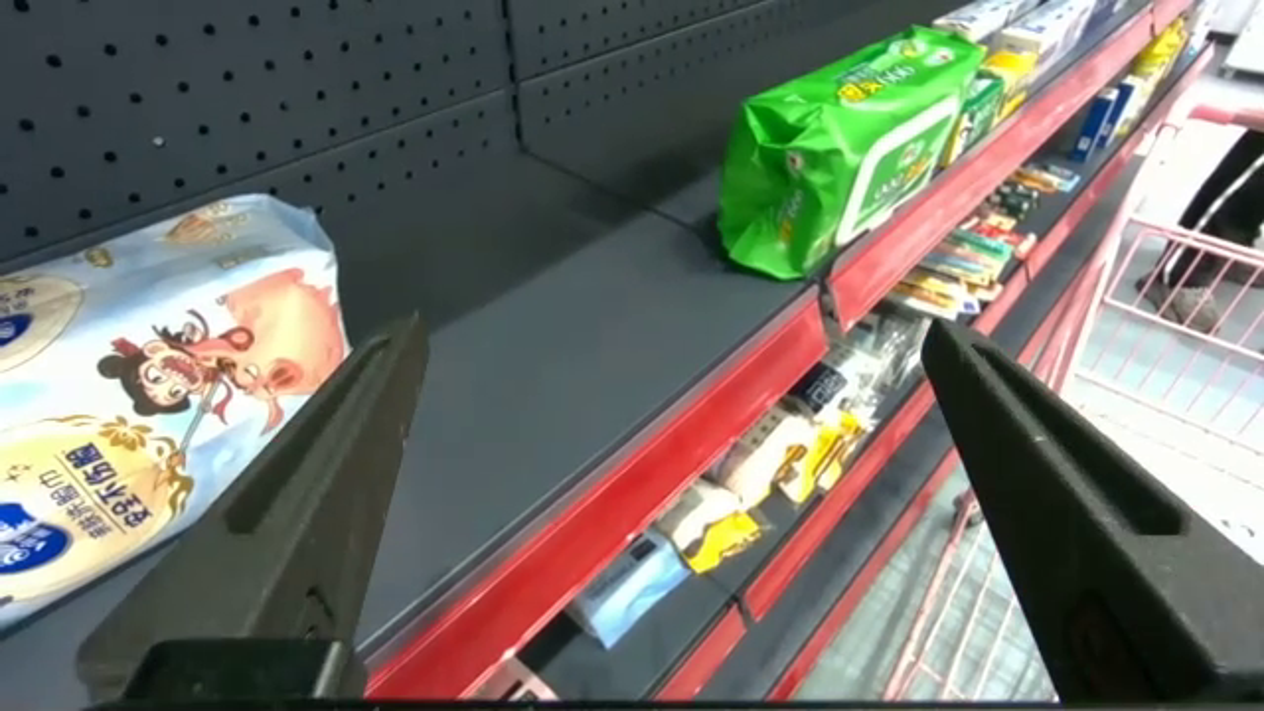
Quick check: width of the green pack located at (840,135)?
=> 10.6 centimetres
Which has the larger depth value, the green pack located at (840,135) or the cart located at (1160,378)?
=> The cart
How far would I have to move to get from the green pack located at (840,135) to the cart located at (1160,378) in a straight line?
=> 183.8 centimetres
